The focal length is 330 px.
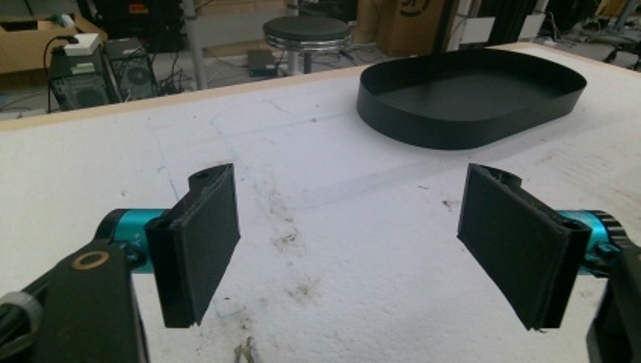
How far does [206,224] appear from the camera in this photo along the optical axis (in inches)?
3.27

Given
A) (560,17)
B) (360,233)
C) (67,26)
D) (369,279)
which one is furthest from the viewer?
(560,17)

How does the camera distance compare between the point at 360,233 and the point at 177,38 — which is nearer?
the point at 360,233

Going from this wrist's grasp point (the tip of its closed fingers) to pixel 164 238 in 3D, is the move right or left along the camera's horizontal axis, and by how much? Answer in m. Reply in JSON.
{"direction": "left", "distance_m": 0.043}

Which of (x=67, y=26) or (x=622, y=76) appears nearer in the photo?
(x=622, y=76)

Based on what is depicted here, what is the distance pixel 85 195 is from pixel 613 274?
11.03 inches

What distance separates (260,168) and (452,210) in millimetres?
150

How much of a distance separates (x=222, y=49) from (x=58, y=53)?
1.146 m

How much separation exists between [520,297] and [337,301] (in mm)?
109

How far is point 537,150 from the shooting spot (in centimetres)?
30.7

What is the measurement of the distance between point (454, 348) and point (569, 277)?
107 millimetres

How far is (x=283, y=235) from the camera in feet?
0.689

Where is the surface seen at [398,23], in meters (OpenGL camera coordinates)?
(0.588, 1.199, -2.477)

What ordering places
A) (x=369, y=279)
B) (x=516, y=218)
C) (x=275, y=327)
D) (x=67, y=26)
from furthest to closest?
1. (x=67, y=26)
2. (x=369, y=279)
3. (x=275, y=327)
4. (x=516, y=218)

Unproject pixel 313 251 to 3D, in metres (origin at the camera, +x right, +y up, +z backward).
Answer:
(-0.004, -0.043, -0.201)

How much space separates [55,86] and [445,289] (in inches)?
56.49

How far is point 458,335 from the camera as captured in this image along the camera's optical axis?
0.162 meters

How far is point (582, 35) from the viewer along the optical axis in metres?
3.175

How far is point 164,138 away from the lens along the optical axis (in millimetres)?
295

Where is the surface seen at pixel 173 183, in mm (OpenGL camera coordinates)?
(-111, -2, -246)

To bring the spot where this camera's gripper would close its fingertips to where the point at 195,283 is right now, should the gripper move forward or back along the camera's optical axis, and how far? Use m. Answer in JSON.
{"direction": "back", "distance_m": 0.037}

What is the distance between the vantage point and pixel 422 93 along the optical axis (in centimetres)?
40.2

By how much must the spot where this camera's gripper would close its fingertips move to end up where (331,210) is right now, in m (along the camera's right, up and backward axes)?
(-0.002, -0.013, -0.116)

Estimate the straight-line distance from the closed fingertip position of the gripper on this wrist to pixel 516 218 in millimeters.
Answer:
51

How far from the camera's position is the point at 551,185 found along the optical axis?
0.865 ft

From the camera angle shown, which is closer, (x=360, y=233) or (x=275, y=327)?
(x=275, y=327)

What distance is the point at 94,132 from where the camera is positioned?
11.81 inches
